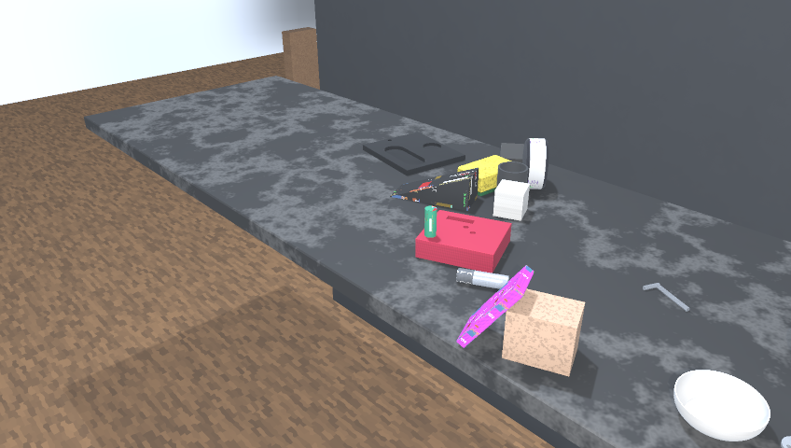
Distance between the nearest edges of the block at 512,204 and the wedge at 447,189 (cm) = 4.2 centimeters
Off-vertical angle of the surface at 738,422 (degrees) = 90 degrees
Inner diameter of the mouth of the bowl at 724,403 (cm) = 7.9 centimeters
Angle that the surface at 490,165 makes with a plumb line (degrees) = 90 degrees
